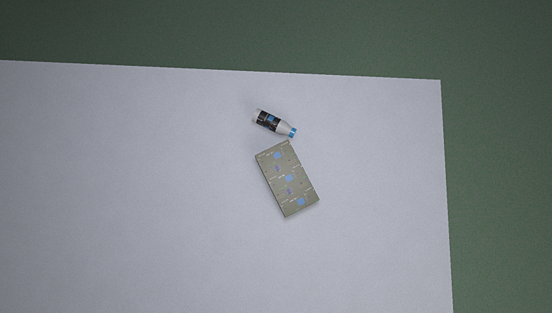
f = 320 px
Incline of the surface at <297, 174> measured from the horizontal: 0 deg
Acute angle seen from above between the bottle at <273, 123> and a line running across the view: 27 deg
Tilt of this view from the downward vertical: 12 deg
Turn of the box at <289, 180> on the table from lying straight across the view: 63 deg
